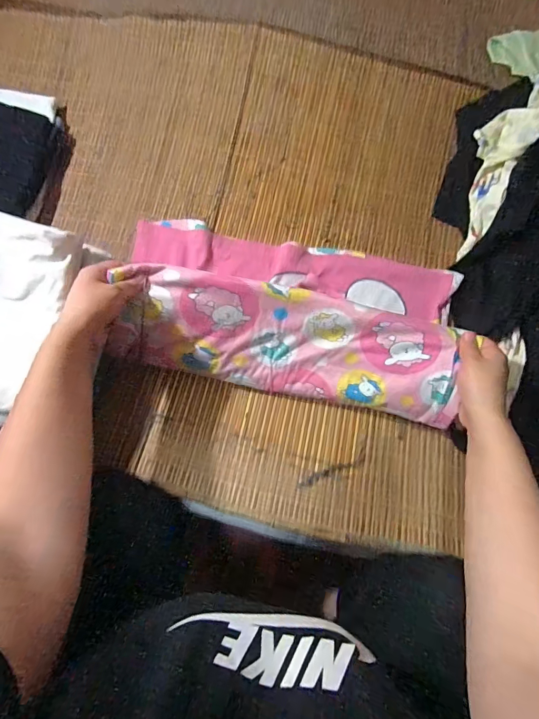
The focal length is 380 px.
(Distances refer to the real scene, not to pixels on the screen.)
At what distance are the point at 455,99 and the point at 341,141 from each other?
202 mm

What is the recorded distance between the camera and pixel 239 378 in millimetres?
516

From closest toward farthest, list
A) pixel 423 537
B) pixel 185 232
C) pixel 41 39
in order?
pixel 423 537, pixel 185 232, pixel 41 39

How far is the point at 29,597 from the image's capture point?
26.0 cm

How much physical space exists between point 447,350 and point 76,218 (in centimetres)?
57.9

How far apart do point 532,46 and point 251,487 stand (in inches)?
35.46

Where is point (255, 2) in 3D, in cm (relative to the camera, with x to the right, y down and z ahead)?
(-2.6, -65.4, 70.1)

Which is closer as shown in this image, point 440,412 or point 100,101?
point 440,412

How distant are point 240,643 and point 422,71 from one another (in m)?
0.811

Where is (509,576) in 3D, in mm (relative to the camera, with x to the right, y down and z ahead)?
(201, 181, 320)

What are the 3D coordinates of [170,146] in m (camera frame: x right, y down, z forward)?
(-0.166, -0.355, 0.638)

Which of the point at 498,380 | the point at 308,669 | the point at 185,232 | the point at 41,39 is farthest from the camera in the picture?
the point at 41,39

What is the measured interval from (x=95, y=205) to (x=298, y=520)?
1.849ft

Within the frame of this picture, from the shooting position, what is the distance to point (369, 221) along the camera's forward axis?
61.3 centimetres

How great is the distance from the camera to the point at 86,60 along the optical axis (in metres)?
0.665

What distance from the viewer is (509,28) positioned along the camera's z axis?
28.18 inches

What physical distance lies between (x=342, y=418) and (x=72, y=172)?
57.9 cm

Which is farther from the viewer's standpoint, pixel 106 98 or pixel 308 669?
pixel 106 98

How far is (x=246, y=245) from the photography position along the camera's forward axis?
23.56 inches

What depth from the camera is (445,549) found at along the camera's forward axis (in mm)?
461

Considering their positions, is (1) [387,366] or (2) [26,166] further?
(2) [26,166]

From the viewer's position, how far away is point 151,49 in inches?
25.66

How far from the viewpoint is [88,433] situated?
0.366m
